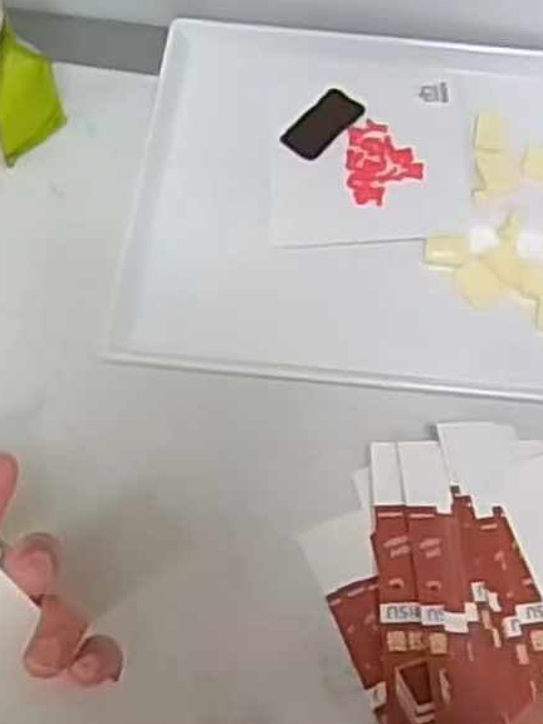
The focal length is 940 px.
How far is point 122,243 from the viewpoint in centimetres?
74.2

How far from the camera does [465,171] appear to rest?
76.4cm

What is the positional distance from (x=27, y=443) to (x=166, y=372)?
11.1 centimetres

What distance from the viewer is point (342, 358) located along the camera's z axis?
2.384 ft

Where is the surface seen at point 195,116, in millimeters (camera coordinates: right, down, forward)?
(-63, -206, 796)

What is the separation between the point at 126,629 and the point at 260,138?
403 mm

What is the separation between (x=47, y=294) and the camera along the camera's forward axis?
735 millimetres

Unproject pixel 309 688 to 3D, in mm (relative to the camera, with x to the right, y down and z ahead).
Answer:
(25, 213, 616)

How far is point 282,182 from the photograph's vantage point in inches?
30.31

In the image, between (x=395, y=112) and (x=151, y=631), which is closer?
(x=151, y=631)

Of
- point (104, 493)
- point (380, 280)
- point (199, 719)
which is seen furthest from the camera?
point (380, 280)

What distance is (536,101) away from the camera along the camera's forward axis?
792 mm

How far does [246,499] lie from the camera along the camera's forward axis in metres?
0.66

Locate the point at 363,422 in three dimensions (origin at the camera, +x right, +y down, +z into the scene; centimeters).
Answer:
(6.7, 4.4, 68.5)

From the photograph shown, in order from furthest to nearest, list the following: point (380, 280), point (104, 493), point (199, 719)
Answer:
point (380, 280) > point (104, 493) > point (199, 719)

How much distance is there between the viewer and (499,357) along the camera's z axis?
713mm

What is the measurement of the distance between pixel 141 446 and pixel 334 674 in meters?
0.21

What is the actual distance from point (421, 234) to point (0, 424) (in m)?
0.35

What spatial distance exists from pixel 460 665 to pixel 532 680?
4.7 centimetres

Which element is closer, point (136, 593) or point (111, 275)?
point (136, 593)

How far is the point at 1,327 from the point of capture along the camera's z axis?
73.0cm

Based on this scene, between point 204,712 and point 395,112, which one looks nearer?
point 204,712

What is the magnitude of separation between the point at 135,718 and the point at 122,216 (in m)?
0.37
